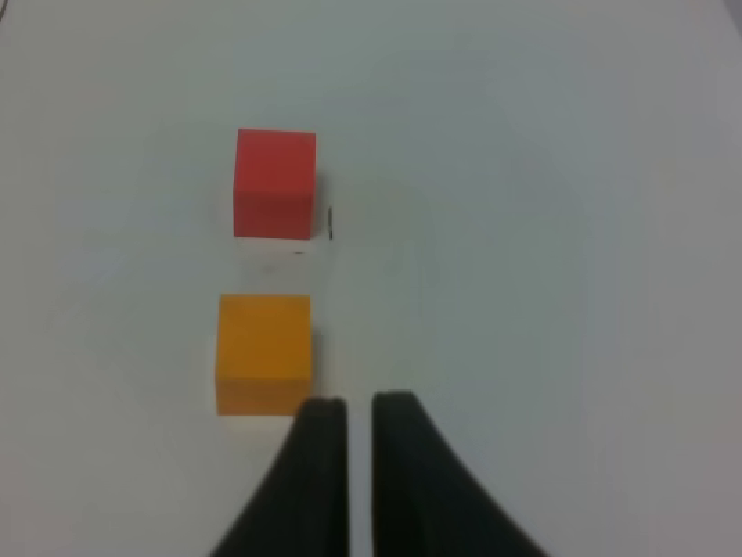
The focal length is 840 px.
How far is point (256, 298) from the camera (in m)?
0.37
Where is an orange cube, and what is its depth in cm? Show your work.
Position in the image: (263, 338)
Opposite edges: (263, 295), (263, 414)
Size in the image = 414 - 295 = 119 px
True size ≈ 5.2 cm
Depth = focal length * true size / size in the image = 840 * 5.2 / 119 = 36.7 cm
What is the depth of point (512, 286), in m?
0.43
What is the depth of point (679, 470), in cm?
37.5
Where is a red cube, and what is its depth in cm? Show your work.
Position in the image: (273, 193)
Opposite edges: (271, 238), (277, 131)
Size in the image = sqrt((277 - 271)^2 + (238 - 131)^2) = 107 px
True size ≈ 5.5 cm
Depth = focal length * true size / size in the image = 840 * 5.5 / 107 = 43.2 cm
